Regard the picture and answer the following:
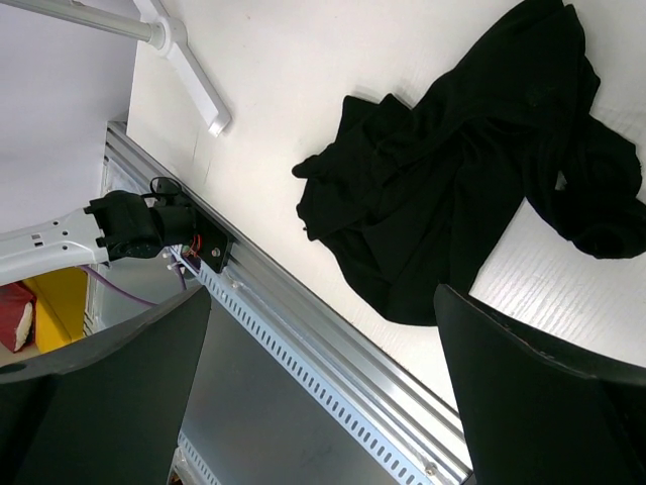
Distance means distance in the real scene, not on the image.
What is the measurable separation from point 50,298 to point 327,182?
9.593 feet

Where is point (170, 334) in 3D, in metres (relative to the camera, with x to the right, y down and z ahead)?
(-0.045, 0.025, 0.113)

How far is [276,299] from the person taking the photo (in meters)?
0.542

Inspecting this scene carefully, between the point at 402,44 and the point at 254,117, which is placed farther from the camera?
the point at 254,117

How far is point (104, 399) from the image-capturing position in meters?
0.081

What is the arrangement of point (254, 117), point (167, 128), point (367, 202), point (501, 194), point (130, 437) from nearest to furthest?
1. point (130, 437)
2. point (501, 194)
3. point (367, 202)
4. point (254, 117)
5. point (167, 128)

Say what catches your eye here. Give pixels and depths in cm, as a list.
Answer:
- black garment (454, 182): 33.5 cm

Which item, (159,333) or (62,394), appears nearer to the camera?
(62,394)

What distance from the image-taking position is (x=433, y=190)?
0.334 metres

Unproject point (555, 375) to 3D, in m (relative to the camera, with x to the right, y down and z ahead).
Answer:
(0.043, 0.024, 0.073)

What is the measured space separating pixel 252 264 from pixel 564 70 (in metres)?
0.422

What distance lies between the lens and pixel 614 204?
0.278 metres

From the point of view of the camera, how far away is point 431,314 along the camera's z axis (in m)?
0.387

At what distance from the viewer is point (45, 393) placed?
0.064 meters

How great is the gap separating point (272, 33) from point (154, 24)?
206mm

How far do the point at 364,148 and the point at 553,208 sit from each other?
0.571ft

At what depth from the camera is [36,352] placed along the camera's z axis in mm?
2838

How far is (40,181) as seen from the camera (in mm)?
730
